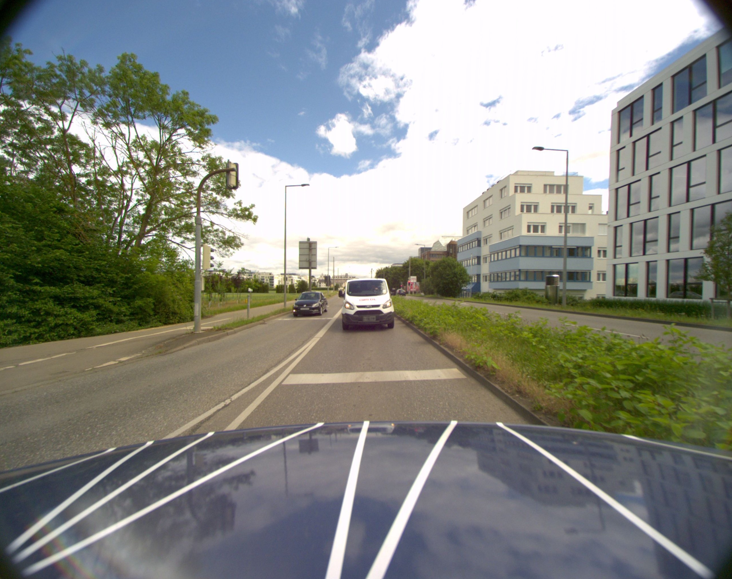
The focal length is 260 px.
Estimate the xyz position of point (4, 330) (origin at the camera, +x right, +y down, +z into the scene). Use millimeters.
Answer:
(-10743, 1239, 7764)

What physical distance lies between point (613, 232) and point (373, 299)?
91.0ft

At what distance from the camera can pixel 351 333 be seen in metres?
9.69

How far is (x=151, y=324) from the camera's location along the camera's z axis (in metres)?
12.5

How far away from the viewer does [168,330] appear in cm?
1179

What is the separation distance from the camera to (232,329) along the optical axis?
1002 cm

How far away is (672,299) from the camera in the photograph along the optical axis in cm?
1962

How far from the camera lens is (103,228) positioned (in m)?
11.7

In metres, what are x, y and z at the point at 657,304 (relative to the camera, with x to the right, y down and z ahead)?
(22.19, 1.16, 19.50)

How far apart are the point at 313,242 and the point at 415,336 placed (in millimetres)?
26295

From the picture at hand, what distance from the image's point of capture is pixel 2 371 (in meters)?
5.72

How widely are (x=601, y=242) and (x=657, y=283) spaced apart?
80.7ft

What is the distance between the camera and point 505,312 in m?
16.1

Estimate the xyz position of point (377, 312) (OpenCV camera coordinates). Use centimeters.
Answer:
(46, 86, 962)

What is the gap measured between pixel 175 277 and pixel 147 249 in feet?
8.80

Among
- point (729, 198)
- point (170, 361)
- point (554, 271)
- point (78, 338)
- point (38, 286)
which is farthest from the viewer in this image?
point (554, 271)

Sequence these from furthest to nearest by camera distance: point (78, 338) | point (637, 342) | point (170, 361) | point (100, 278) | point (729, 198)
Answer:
point (729, 198)
point (100, 278)
point (78, 338)
point (637, 342)
point (170, 361)

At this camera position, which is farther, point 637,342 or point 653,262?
point 653,262

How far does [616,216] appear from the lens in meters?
24.0

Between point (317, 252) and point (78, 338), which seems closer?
point (78, 338)

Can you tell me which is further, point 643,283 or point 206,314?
point 643,283

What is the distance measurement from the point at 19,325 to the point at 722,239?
3064 centimetres

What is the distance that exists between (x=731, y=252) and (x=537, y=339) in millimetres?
18176
